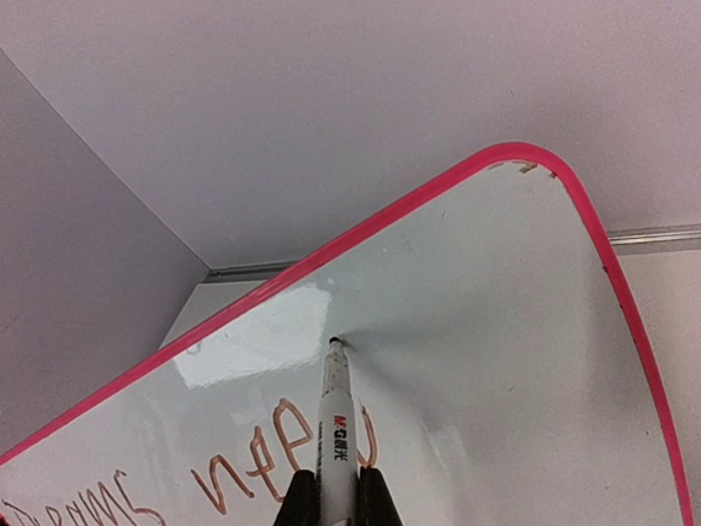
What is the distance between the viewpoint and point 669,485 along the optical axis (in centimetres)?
13.3

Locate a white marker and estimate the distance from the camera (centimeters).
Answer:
(335,449), 9.8 centimeters

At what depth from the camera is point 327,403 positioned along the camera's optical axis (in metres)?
0.12

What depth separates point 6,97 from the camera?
0.54 metres

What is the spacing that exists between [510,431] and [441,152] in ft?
1.14

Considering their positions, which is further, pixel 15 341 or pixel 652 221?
pixel 15 341

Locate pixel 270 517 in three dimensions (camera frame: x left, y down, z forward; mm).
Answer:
(35, 112, 161)

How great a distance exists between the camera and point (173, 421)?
0.16 metres

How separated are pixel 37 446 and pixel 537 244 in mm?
263

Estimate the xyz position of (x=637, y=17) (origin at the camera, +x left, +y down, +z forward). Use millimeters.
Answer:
(-226, -193, 242)

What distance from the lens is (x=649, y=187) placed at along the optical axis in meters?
0.35

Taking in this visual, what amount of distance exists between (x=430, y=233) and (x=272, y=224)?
0.56 meters

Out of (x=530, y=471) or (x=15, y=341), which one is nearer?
(x=530, y=471)

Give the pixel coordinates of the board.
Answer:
[497,344]

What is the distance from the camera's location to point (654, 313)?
12.45 inches

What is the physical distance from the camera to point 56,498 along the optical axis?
184 mm

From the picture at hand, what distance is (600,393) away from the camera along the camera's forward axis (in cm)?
13.2

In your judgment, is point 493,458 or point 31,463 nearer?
point 493,458

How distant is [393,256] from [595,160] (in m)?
0.33
